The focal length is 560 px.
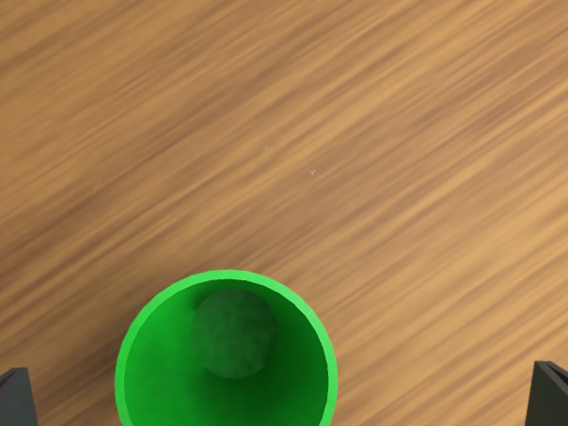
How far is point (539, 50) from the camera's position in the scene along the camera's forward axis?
0.307 metres

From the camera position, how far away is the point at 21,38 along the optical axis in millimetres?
289

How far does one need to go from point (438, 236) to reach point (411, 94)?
0.077 m

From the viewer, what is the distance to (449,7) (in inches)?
12.01

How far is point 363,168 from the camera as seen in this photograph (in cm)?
29.7

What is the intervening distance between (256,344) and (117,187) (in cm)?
10.8

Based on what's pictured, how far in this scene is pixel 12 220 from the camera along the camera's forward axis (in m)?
0.283

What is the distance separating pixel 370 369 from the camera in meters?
0.291

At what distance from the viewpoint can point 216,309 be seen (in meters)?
0.284

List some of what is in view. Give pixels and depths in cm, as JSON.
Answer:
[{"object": "cup", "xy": [226, 362], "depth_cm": 28.2}]

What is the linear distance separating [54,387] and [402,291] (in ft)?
0.608

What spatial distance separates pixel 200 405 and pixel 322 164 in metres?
0.135

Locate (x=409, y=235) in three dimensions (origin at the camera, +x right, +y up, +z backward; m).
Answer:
(0.066, -0.012, -0.296)

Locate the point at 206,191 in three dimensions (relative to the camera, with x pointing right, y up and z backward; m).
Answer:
(-0.041, 0.011, -0.291)

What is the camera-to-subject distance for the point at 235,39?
0.296 metres
